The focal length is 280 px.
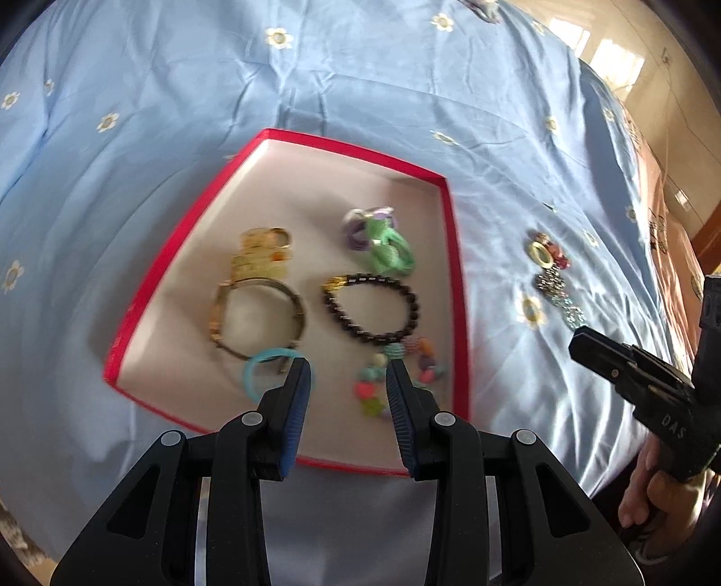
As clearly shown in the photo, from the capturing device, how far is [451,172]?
313 mm

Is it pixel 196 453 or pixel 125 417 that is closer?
pixel 196 453

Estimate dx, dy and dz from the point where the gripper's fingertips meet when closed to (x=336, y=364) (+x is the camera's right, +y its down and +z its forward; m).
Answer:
(-0.007, 0.008, 0.041)

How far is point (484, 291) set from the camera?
23.2 centimetres

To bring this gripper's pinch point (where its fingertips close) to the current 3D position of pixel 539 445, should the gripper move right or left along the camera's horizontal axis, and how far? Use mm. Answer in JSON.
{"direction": "right", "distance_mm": 56}

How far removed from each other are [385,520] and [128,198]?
1.178 ft

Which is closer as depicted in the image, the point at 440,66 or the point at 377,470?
the point at 377,470

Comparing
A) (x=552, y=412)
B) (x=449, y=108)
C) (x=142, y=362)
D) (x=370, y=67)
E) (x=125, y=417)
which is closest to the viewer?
(x=125, y=417)

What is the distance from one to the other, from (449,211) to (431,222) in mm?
22

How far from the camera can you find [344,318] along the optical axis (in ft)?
0.619

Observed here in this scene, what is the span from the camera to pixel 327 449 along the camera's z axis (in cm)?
14.2

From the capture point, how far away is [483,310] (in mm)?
218

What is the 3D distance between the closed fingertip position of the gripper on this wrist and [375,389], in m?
0.047

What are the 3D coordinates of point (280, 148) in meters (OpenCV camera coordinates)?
(-0.075, -0.166, 0.274)

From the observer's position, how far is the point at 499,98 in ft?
1.308

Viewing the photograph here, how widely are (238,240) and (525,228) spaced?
0.334m

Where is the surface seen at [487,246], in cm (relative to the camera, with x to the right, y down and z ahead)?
(15.0, -5.4, 26.9)

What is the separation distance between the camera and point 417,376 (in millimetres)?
176

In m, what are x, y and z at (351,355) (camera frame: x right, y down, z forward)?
(0.002, 0.038, 0.177)

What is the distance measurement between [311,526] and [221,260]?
0.188 metres

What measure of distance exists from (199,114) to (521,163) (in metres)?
0.573

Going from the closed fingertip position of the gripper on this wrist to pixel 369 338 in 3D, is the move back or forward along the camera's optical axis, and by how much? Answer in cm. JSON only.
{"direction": "forward", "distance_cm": 5.2}

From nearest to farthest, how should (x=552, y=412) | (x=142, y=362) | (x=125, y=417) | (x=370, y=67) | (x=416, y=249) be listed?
(x=125, y=417) → (x=142, y=362) → (x=552, y=412) → (x=416, y=249) → (x=370, y=67)

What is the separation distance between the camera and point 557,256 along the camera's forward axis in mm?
283

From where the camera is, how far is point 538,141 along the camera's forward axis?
430 mm

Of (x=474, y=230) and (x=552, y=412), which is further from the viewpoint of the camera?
(x=474, y=230)

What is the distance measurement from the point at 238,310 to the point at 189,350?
0.139 feet
